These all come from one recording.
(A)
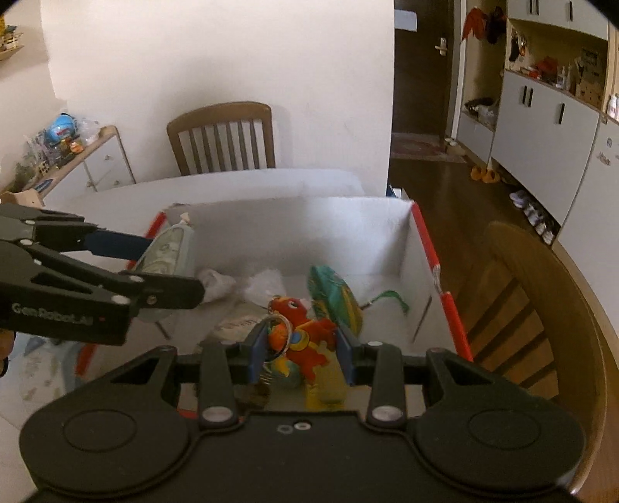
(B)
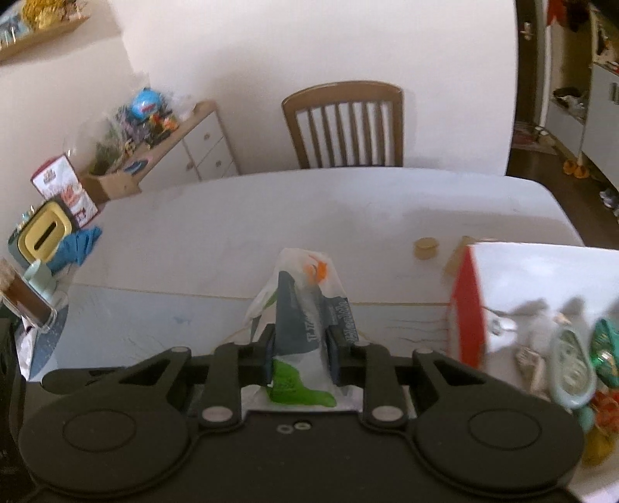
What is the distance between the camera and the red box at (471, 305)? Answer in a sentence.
The estimated depth of the red box at (471, 305) from the camera is 19.8 cm.
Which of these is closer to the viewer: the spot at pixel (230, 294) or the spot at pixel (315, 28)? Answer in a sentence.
Out of the spot at pixel (230, 294) and the spot at pixel (315, 28), closest to the camera is the spot at pixel (230, 294).
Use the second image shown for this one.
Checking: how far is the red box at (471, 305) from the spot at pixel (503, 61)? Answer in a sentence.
distance from the red box at (471, 305) to the spot at pixel (503, 61) is roughly 115.4 cm
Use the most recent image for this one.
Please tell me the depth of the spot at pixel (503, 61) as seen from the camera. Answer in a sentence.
The spot at pixel (503, 61) is at a depth of 69.8 cm.
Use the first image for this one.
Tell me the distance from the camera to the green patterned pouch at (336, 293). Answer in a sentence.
The green patterned pouch at (336, 293) is at a depth of 25.8 cm.
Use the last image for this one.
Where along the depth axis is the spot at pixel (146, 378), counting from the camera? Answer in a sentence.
Along the camera's viewing axis, the spot at pixel (146, 378) is 7.4 cm out.
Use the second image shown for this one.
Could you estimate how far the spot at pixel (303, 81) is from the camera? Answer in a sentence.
The distance between the lens and the spot at pixel (303, 81) is 96.4 cm.
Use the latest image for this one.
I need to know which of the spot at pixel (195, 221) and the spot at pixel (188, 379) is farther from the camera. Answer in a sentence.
Measured from the camera, the farther of the spot at pixel (195, 221) and the spot at pixel (188, 379) is the spot at pixel (195, 221).
